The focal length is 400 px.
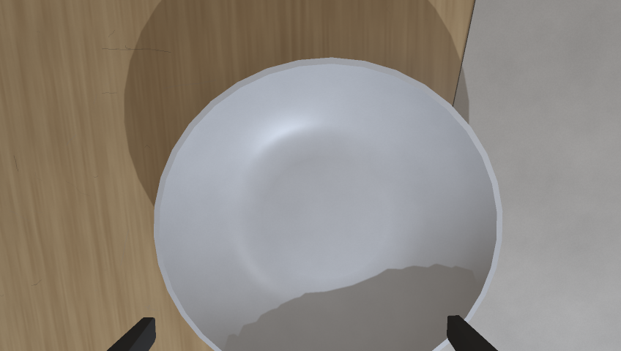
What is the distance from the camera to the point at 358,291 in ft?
0.826

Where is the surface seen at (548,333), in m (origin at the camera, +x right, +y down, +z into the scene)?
(0.157, 0.105, 0.262)

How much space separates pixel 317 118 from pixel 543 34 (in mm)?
138

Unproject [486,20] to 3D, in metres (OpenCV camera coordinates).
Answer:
(0.100, -0.088, 0.225)

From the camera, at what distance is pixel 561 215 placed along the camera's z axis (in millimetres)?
247

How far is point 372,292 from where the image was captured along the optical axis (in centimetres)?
25.0

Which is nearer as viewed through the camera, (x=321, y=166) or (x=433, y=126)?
(x=433, y=126)

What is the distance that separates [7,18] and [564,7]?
0.317 metres

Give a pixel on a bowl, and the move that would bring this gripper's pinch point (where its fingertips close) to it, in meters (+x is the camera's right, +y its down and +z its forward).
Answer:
(327, 213), offset (0.013, -0.027, 0.113)

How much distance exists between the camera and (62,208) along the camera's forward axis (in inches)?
9.81

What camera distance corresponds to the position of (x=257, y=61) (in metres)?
0.231

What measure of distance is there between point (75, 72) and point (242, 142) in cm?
10.9

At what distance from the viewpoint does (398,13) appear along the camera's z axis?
226mm

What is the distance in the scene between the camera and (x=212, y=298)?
23.3cm

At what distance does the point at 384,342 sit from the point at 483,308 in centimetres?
7.3

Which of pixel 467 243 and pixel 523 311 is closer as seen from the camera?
pixel 467 243

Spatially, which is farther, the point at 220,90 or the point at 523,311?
the point at 523,311

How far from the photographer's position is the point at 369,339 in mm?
241
